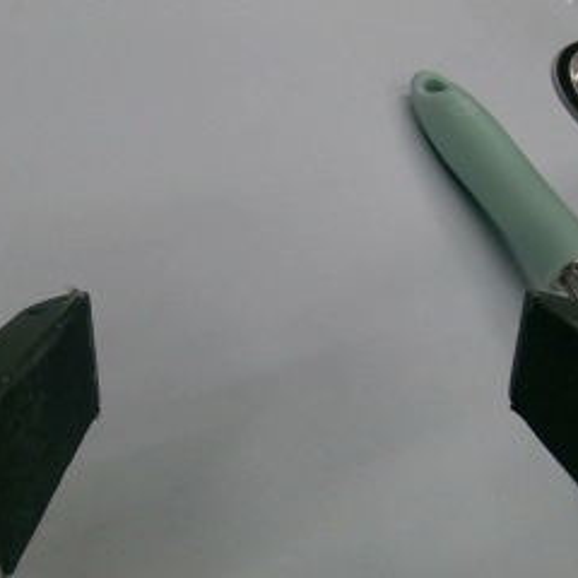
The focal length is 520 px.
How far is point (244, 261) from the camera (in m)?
0.183
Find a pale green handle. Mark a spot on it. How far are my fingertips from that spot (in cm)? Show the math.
Where the fingertips would meet: at (295, 324), depth ≈ 11.4 cm
Pale green handle: at (550, 239), depth ≈ 17.6 cm
Forward = object depth - fingertip depth = 17.6 - 11.4 = 6.2 cm
Right of the fingertips ≈ 9.2 cm
Down from the fingertips ≈ -2.4 cm
Straight-line distance = √(forward² + right² + down²) = √(6.2² + 9.2² + (-2.4)²) = 11.4 cm
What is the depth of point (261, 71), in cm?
25.2
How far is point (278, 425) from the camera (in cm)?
15.1
